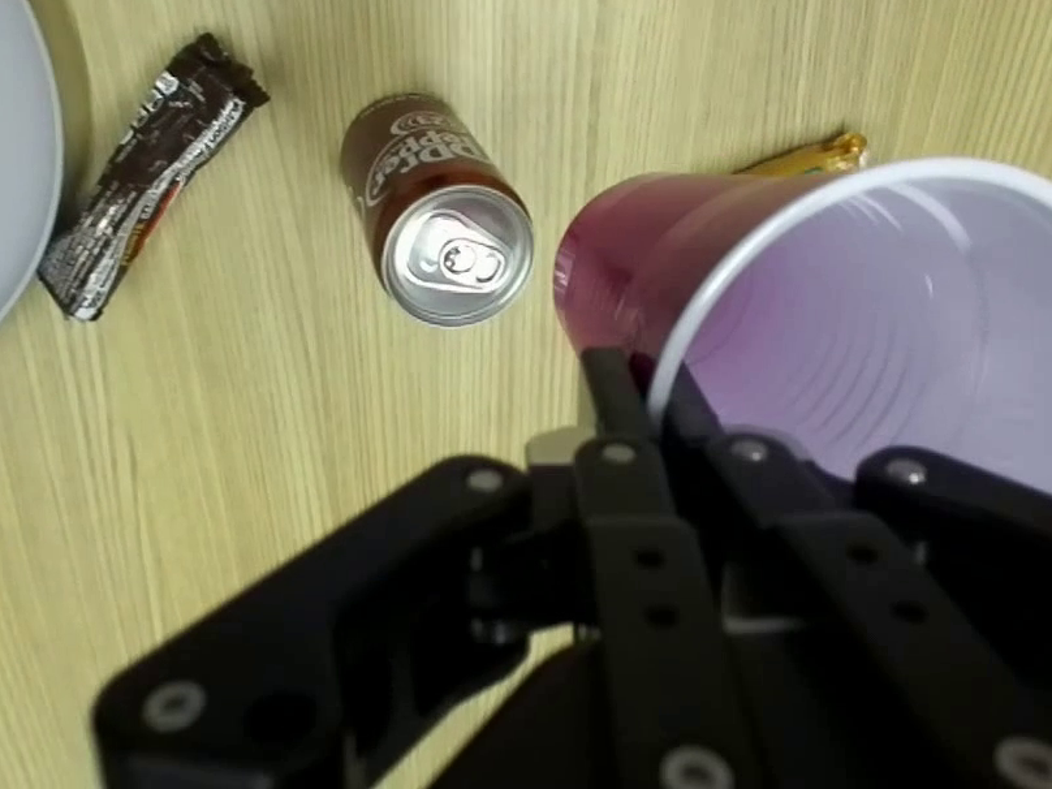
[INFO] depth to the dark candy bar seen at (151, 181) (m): 0.382
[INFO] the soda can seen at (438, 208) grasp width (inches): 2.0
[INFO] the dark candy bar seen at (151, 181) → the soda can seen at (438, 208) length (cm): 13.6
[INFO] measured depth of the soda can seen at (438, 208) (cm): 31.5
